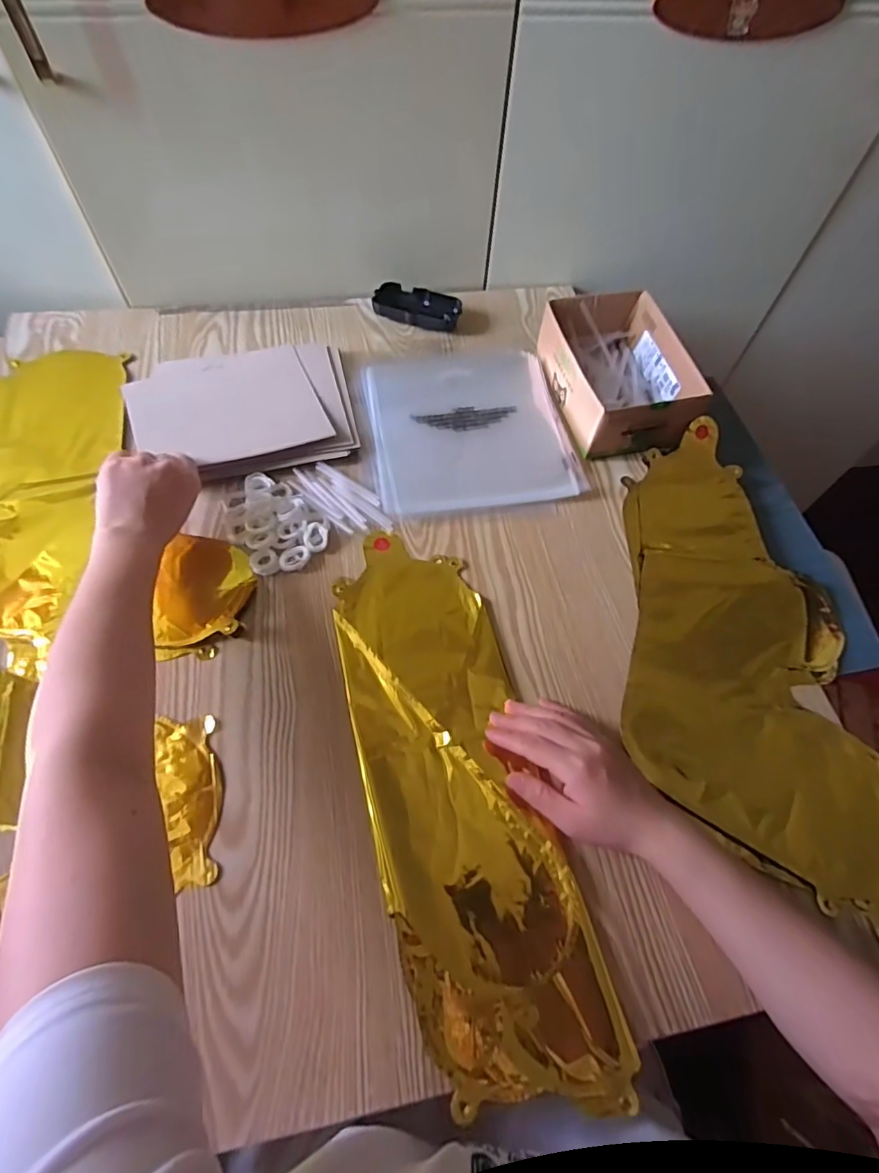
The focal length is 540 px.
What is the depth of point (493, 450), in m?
0.594
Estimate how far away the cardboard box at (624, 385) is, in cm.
59.9
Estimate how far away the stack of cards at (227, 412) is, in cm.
58.4
